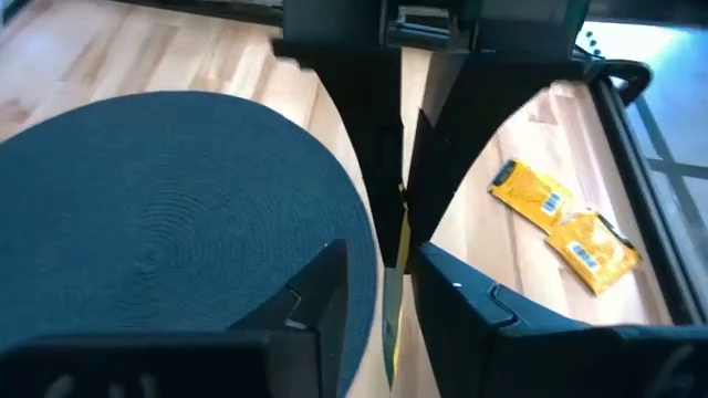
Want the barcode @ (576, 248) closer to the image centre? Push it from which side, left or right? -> right
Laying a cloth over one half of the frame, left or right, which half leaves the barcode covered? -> right
